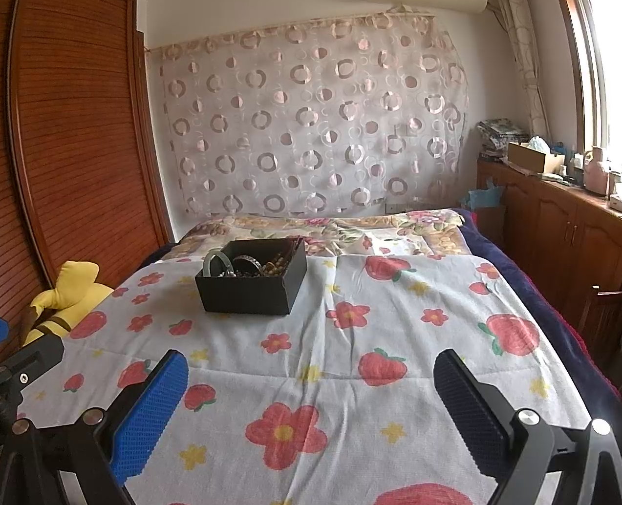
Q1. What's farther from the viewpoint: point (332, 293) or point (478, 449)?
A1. Point (332, 293)

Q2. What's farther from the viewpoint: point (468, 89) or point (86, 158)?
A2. Point (468, 89)

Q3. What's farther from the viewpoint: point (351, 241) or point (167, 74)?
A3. Point (167, 74)

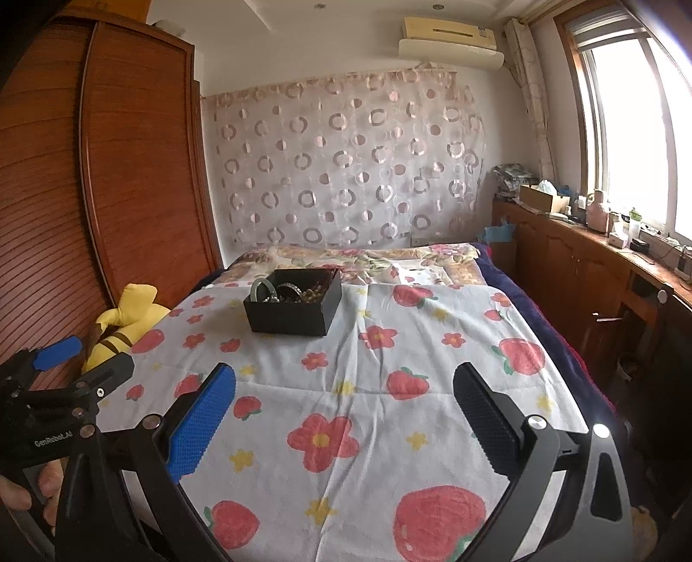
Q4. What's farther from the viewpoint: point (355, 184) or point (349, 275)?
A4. Point (355, 184)

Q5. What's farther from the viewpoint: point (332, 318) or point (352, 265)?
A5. Point (352, 265)

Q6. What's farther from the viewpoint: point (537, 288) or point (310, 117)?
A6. Point (310, 117)

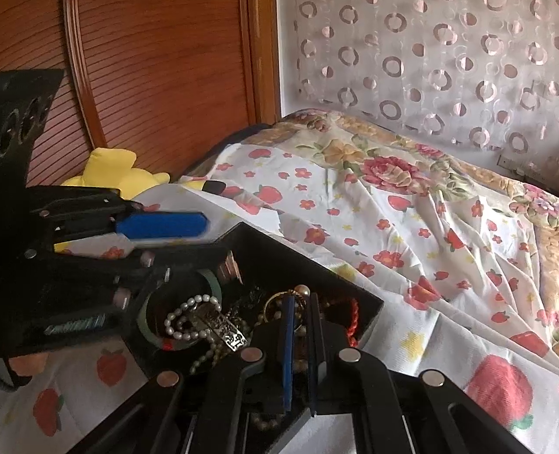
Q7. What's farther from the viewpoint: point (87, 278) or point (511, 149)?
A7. Point (511, 149)

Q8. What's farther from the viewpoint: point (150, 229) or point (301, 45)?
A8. Point (301, 45)

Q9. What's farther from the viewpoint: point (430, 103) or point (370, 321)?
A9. Point (430, 103)

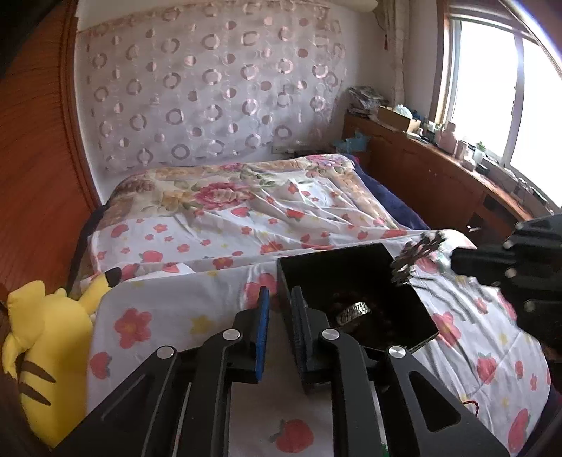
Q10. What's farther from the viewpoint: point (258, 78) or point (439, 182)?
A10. Point (258, 78)

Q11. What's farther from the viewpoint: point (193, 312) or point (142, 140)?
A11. Point (142, 140)

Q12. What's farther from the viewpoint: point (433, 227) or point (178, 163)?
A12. Point (178, 163)

